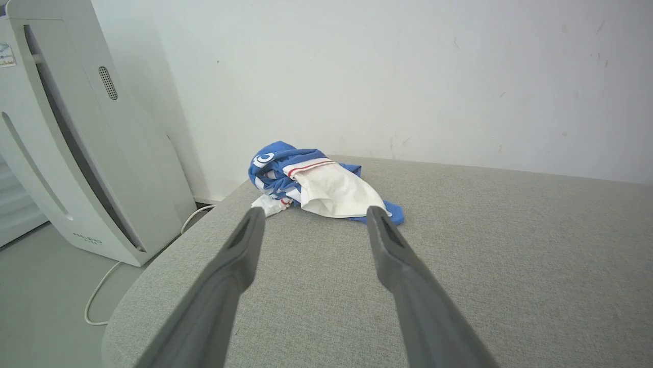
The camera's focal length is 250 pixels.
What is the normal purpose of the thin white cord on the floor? Supplying electrical power
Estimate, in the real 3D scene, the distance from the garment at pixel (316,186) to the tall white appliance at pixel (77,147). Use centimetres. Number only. 68.7
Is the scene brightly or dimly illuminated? The scene is brightly illuminated.
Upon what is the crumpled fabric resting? The crumpled fabric is resting on a grey, textured surface.
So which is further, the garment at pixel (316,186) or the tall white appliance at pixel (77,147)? tall white appliance
